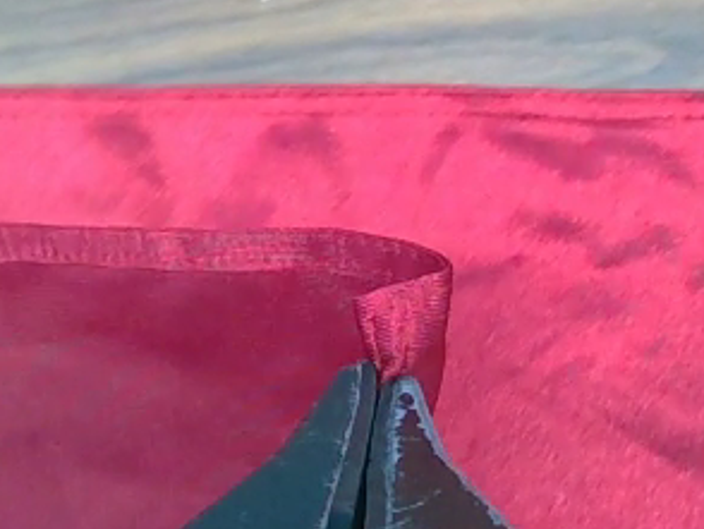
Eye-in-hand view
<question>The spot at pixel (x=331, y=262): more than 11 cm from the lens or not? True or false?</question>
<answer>true</answer>
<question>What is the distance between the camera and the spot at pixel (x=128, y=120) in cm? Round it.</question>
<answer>22 cm</answer>
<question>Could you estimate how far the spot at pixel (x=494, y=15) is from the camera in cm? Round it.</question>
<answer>22 cm</answer>
